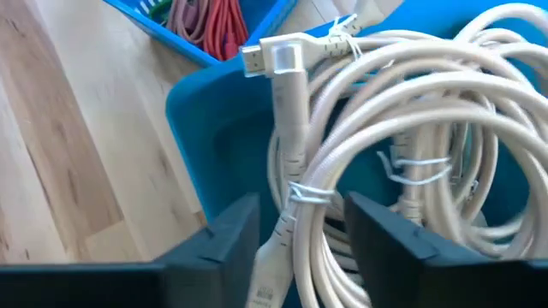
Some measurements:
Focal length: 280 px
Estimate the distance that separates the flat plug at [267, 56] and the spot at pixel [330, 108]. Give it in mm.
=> 47
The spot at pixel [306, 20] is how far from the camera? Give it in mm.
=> 231
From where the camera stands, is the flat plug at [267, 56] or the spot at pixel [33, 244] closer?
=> flat plug at [267, 56]
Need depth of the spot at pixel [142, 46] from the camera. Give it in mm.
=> 221
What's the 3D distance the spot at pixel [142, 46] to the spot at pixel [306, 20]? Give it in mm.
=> 135
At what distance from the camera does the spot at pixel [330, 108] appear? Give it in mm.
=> 116
